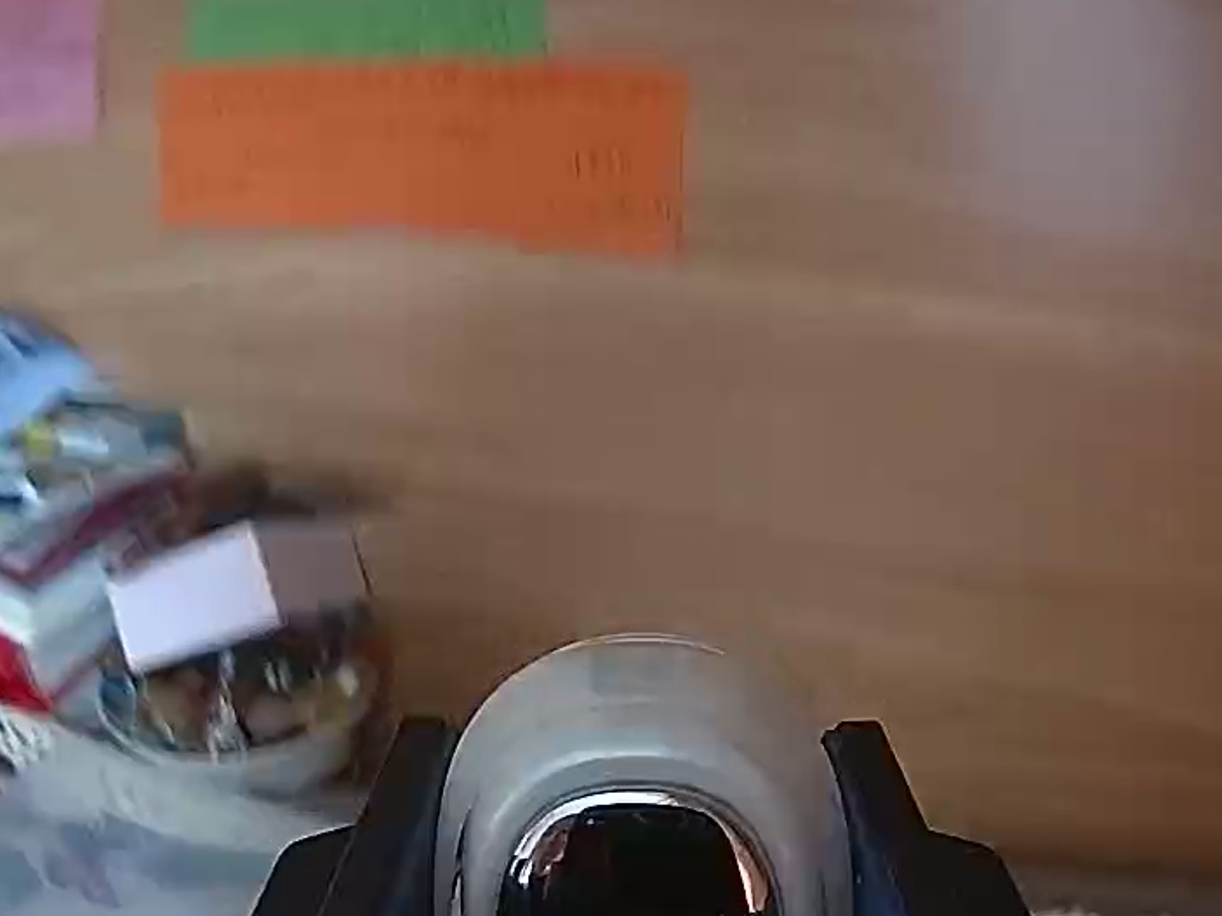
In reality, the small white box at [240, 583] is 3.7 cm wide.
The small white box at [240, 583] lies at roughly 34.3 cm from the camera.
